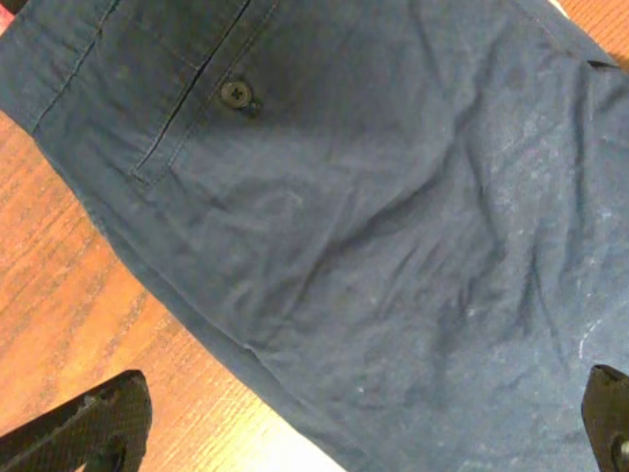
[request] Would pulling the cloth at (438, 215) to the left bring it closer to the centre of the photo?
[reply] yes
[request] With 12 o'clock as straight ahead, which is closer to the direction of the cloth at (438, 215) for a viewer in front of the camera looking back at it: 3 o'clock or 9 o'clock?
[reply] 9 o'clock
